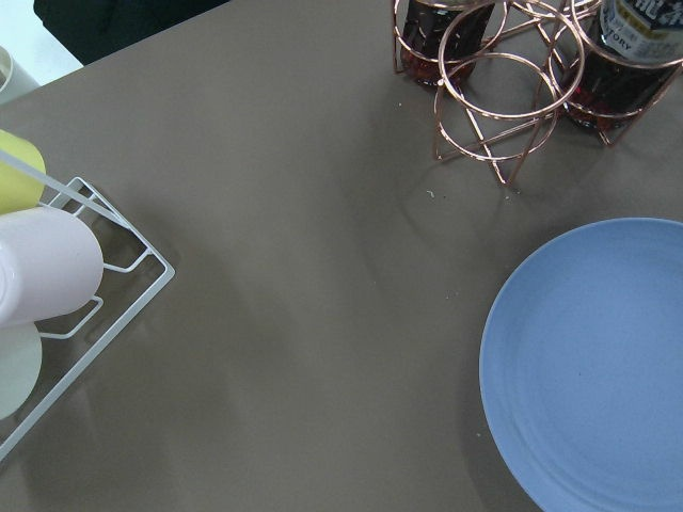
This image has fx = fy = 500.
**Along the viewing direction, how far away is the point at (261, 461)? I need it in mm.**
377 mm.

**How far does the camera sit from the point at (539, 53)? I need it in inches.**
16.8 in.

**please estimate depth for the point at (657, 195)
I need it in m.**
0.386 m.

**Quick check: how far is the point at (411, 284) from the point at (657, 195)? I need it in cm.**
20.4 cm.

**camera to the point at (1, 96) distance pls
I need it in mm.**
536 mm.

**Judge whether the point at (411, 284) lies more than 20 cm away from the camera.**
Yep.

